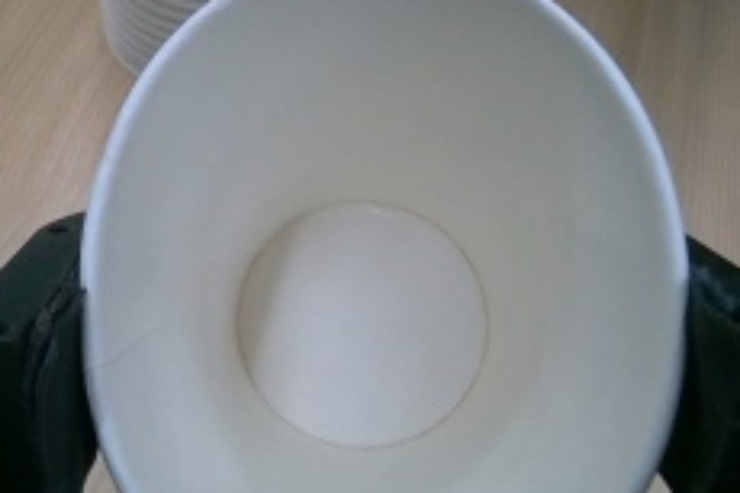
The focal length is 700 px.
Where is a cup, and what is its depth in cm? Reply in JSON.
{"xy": [387, 294], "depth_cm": 12.9}
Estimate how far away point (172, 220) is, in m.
0.10
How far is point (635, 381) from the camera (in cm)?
8.2
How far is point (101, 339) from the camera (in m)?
0.08
